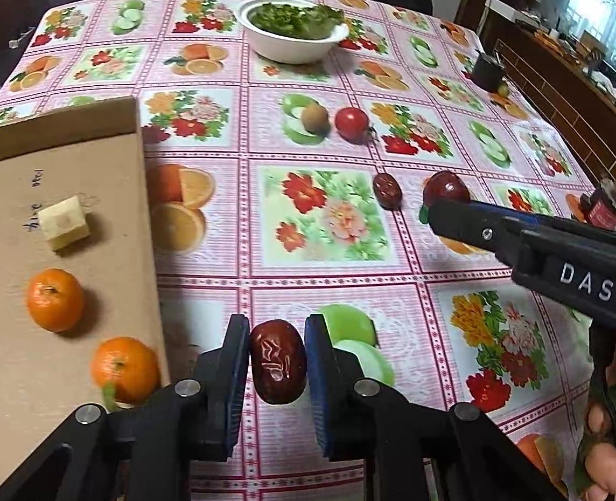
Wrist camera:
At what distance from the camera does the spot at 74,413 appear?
Estimated at 5.7 centimetres.
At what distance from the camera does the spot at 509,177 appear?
Estimated at 33.4 centimetres.
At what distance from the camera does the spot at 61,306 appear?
Estimated at 13.7 centimetres.
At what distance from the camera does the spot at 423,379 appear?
Estimated at 18.7 centimetres.
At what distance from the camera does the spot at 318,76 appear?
Estimated at 36.6 centimetres.
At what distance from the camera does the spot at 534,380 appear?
Estimated at 19.5 centimetres.
